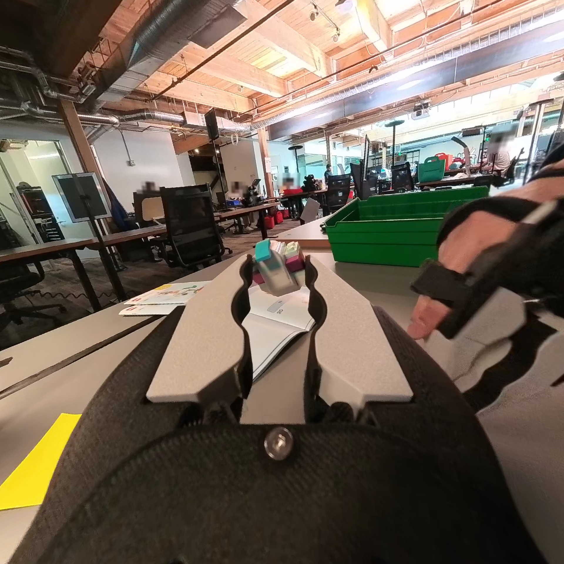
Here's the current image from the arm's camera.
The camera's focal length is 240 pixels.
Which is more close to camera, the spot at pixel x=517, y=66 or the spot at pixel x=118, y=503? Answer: the spot at pixel x=118, y=503
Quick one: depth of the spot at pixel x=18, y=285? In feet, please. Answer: 6.7 feet
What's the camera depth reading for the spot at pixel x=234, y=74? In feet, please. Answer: 15.6 feet
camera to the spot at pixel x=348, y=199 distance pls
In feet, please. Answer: 15.2 feet
